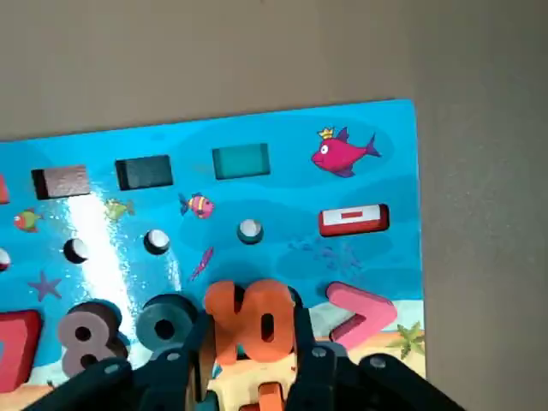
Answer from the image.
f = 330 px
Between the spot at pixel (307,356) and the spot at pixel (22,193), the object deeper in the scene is the spot at pixel (22,193).
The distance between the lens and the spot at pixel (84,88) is 15cm.
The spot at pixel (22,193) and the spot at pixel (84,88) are 6cm apart.
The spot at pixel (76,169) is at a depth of 16cm.
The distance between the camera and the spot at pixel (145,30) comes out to 15cm.
